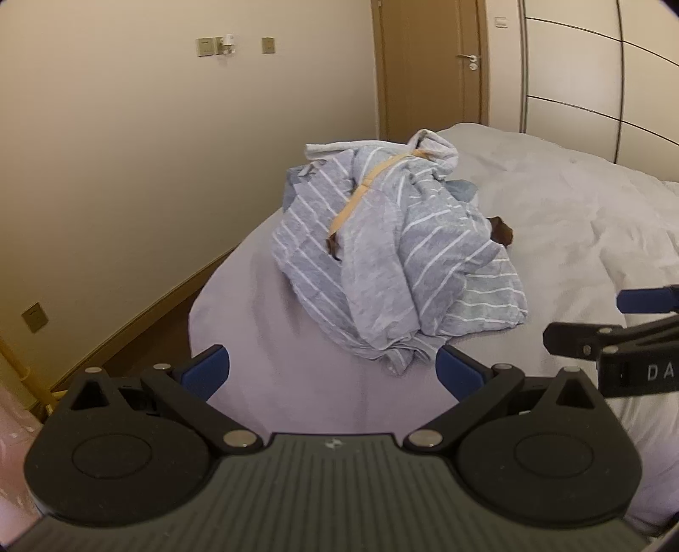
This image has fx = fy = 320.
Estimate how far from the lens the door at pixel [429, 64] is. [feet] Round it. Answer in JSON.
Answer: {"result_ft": 7}
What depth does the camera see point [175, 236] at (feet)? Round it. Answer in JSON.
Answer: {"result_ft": 5}
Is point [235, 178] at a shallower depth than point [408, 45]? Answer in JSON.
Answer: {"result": true}
